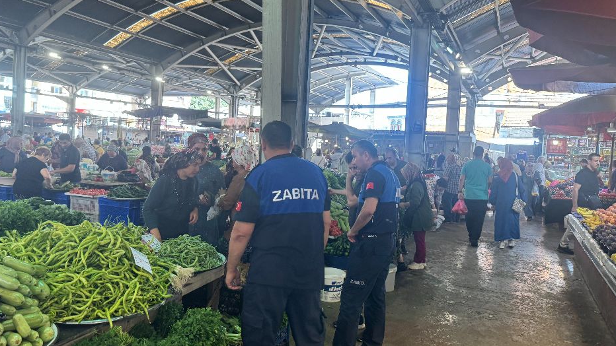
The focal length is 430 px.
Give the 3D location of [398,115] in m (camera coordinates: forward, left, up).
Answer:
(42.92, -9.01, 5.71)

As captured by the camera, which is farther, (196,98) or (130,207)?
(196,98)

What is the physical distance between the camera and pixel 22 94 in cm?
1606

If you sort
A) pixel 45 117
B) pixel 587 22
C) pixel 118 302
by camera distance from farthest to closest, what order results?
pixel 45 117 → pixel 587 22 → pixel 118 302

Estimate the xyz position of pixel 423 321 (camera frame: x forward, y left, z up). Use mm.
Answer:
(4801, -1288, -1659)

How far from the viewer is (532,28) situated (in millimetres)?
3416

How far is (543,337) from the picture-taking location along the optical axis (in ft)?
14.7

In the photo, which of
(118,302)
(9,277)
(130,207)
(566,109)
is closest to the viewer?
(9,277)

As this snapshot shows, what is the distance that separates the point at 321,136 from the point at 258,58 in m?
5.63

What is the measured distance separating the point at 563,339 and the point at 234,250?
376 cm

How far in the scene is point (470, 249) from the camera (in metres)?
8.39

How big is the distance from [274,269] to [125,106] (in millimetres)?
46632

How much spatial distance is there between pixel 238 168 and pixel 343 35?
54.4 ft

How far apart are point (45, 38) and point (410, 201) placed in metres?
16.3

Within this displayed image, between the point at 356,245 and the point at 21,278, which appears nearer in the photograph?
the point at 21,278

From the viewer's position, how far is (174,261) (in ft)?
10.9

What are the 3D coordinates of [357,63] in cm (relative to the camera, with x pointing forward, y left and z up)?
(2375, -272, 606)

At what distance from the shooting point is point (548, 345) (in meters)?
4.29

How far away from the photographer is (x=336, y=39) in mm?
20349

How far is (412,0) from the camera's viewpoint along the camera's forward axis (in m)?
12.1

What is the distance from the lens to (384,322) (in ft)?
12.9

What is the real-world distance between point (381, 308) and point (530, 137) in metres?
35.1

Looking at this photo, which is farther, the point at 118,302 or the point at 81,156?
the point at 81,156
